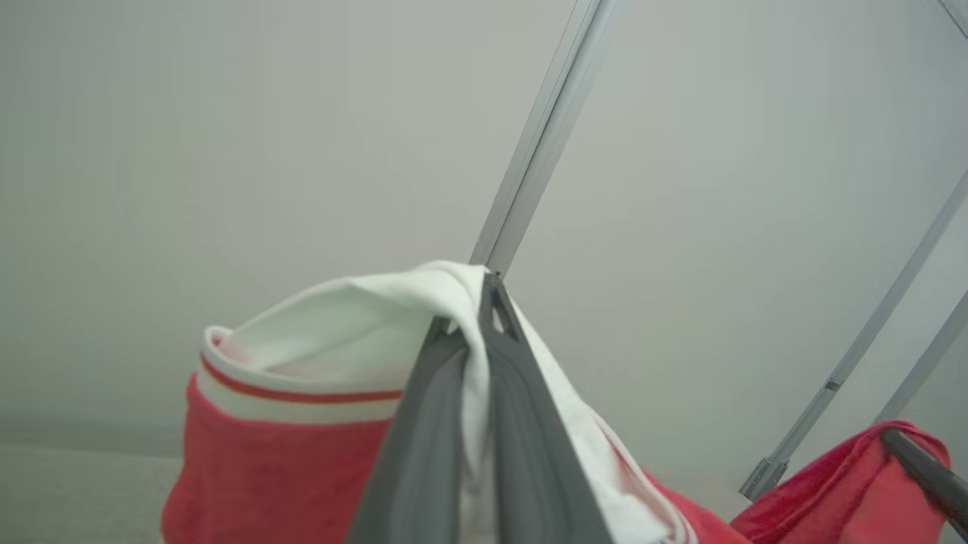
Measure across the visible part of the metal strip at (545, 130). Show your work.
Physical size ≈ 6.4 cm
Edge pixels: (526, 122), (566, 139)
Size in the image = √((566 − 526)² + (139 − 122)²) = 43 px
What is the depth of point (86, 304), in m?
0.43
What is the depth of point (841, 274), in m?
0.80
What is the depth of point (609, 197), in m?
0.58
